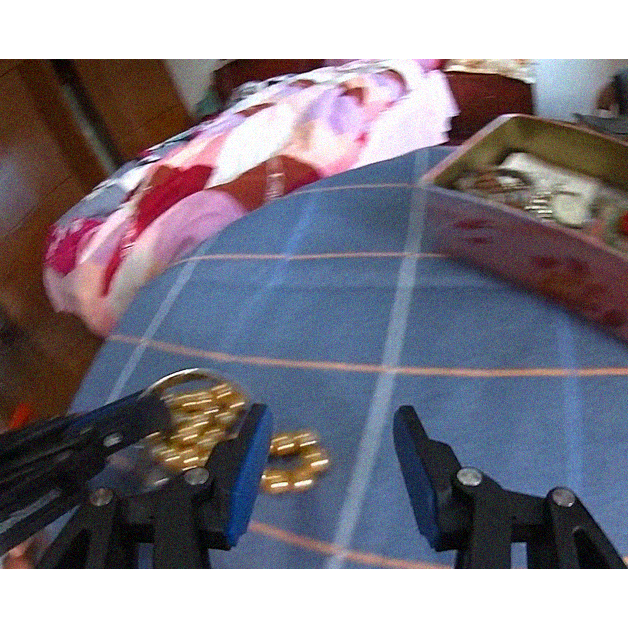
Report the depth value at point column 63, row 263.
43.6 in
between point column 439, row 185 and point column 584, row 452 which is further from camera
Point column 439, row 185
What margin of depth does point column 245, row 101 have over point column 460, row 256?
38.5 in
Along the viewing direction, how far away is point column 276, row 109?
30.9 in
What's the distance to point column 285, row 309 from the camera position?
8.4 in
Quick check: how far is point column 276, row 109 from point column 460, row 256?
32.1 in
